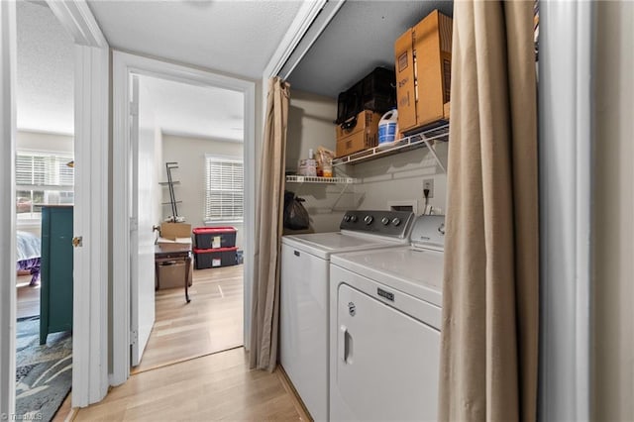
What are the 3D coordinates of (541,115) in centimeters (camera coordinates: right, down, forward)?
(40, -17, 44)

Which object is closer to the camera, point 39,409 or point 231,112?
point 39,409

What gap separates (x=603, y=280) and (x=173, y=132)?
513cm

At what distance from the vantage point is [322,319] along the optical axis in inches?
46.8

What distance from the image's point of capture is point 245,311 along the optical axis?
6.66 ft

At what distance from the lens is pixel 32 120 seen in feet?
12.2

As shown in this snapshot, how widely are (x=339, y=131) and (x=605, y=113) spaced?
1.79 metres

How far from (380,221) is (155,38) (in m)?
1.82

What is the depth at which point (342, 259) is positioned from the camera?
106cm

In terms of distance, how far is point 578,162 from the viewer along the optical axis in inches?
15.2

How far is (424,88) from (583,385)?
4.07 ft

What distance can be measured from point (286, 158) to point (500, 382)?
6.17 ft

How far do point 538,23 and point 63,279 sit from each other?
300 centimetres

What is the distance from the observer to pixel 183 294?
10.1 feet

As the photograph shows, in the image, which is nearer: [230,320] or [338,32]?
[338,32]

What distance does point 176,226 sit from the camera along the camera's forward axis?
3666 millimetres

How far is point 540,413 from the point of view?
0.44 metres

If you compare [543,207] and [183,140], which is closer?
[543,207]

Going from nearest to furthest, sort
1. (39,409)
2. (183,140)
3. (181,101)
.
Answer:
(39,409) < (181,101) < (183,140)

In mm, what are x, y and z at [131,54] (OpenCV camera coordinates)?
(-1222, -1026, 1609)

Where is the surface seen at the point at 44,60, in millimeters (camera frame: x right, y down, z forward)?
(-2338, -1286, 2096)

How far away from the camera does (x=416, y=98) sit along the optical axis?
4.18 feet

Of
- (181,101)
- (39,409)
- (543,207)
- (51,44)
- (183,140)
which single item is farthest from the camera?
(183,140)
